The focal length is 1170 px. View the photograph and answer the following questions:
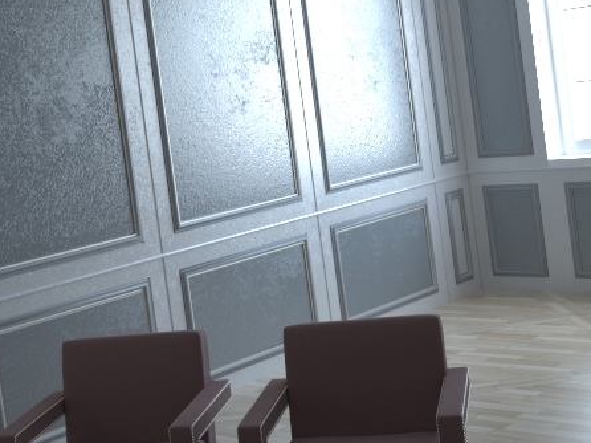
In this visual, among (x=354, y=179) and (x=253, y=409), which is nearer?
(x=253, y=409)

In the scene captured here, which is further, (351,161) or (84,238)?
(351,161)

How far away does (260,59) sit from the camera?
17.7ft

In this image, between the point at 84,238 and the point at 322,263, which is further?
the point at 322,263

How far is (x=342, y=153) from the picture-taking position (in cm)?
583

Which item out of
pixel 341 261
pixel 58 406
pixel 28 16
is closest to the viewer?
pixel 58 406

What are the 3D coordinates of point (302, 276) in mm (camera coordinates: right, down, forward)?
(31, 257, 5592)

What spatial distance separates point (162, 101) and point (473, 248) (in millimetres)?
2467

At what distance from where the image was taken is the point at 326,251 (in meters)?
5.73

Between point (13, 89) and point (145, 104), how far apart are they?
2.19 ft

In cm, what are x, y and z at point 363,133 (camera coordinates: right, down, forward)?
(34, -45, 597)

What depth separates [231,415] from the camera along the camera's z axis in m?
4.84

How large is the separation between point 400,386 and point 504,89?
3407 mm

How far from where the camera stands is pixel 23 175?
4.37m

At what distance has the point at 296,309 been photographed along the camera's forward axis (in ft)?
18.2

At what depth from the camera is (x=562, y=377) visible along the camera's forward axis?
4.86 m

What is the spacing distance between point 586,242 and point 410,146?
1.03m

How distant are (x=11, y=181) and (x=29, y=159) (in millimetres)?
119

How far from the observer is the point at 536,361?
5.14 meters

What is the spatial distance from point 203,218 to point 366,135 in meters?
1.24

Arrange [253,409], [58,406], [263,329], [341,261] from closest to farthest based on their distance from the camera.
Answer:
[253,409] < [58,406] < [263,329] < [341,261]

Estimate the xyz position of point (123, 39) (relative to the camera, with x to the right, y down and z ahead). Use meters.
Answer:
(-0.70, -0.75, 4.76)

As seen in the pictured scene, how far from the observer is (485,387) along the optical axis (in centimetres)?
483
